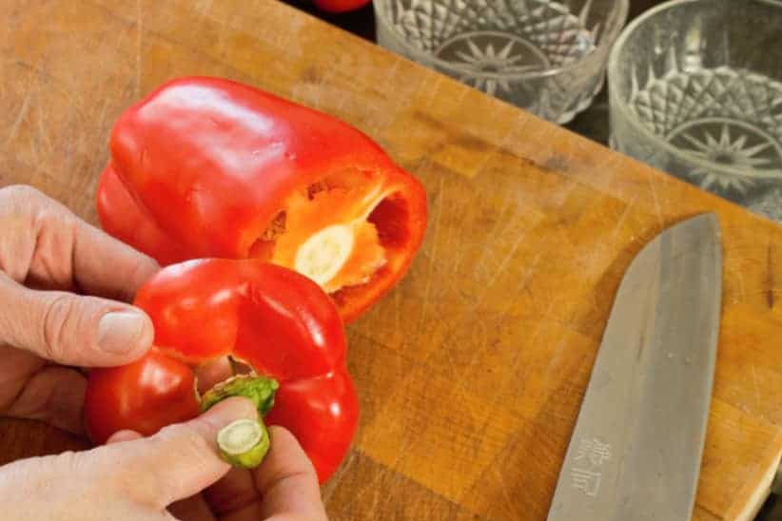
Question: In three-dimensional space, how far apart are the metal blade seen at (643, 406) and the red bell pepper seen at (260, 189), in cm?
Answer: 16.4 cm

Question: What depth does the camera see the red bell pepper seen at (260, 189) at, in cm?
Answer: 70.7 cm

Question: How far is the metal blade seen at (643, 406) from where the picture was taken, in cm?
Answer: 71.2 cm

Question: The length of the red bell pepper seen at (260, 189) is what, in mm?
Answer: 125 mm

